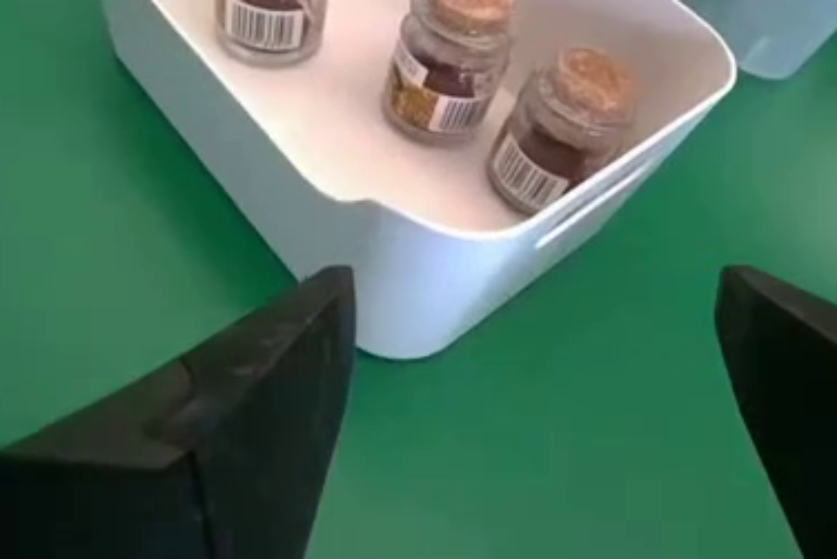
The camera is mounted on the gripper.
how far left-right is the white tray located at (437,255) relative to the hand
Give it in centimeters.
2.1 centimetres to the left.
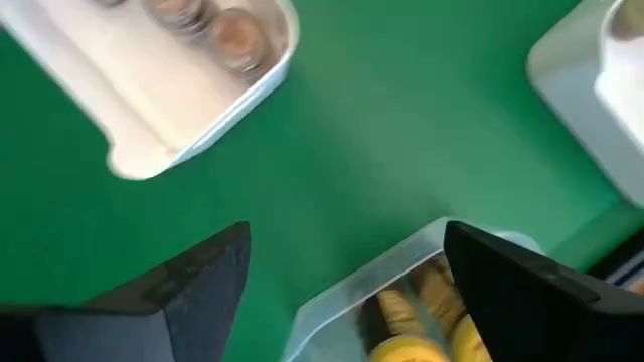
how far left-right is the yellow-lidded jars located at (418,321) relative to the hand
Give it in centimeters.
4.8 centimetres to the right.
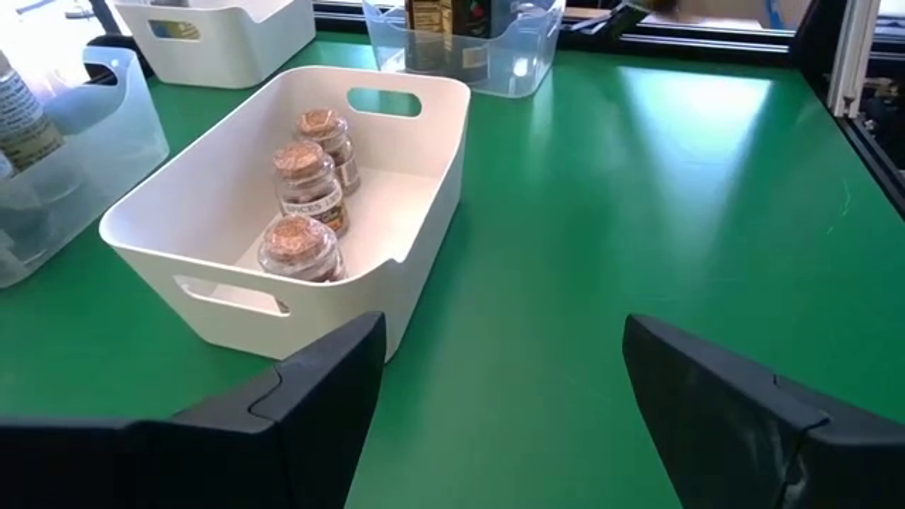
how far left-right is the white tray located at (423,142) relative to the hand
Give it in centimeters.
3.5 centimetres to the left.
